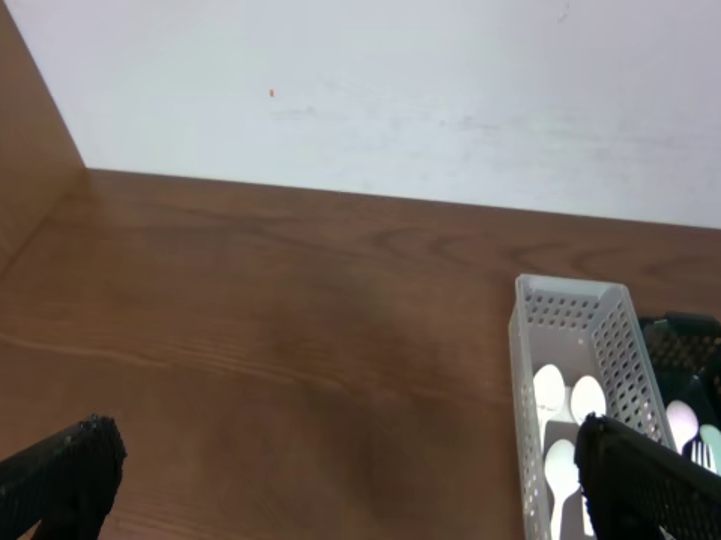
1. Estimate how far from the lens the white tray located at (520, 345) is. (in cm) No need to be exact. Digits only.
55
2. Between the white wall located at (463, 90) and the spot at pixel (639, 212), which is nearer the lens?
white wall located at (463, 90)
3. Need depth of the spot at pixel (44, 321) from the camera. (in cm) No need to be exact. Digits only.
62
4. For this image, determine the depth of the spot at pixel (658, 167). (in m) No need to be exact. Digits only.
0.70
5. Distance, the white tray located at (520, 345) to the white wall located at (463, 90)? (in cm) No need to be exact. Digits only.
34
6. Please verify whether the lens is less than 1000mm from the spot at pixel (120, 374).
Yes.
